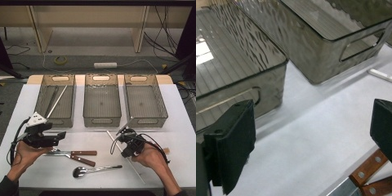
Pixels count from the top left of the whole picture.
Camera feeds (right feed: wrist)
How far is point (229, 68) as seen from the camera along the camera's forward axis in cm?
25.0

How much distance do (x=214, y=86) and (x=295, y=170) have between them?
14.4 centimetres

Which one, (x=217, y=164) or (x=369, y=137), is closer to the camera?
(x=217, y=164)

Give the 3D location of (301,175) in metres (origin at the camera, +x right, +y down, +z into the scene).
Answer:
(0.007, 0.079, 0.179)

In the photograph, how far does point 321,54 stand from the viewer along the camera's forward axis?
206mm

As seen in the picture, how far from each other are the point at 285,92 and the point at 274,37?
0.10 metres

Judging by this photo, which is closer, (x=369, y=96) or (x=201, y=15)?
(x=369, y=96)

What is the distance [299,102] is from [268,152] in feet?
0.25

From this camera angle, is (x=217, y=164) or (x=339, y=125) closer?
(x=217, y=164)

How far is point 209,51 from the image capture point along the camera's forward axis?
265 mm

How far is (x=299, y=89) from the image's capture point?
9.62 inches

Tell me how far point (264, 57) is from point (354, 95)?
0.13m

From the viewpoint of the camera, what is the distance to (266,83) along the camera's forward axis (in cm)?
16.9

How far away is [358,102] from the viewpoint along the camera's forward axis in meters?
0.24

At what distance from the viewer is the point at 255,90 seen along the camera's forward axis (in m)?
0.17

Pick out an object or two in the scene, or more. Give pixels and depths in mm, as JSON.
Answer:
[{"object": "wooden handles", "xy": [371, 173], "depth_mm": 177}]

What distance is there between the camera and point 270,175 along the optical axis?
177mm

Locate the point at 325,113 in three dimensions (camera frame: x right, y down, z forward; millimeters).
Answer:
(40, 20, 225)
